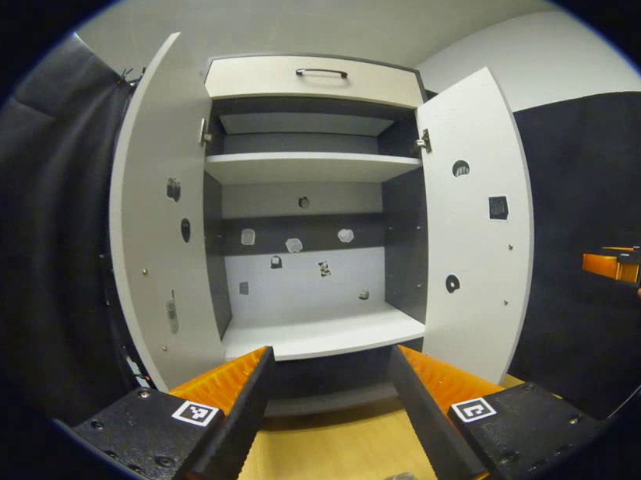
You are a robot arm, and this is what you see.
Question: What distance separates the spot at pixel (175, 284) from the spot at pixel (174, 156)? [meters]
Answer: 0.185m

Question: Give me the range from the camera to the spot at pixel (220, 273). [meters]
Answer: 0.590m

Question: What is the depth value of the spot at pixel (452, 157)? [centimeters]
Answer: 40.0cm

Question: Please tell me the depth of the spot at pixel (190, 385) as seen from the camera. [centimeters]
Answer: 8.7cm

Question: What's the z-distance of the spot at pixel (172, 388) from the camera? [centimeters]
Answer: 18.9cm

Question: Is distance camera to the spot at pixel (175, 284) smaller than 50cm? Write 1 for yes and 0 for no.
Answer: 1

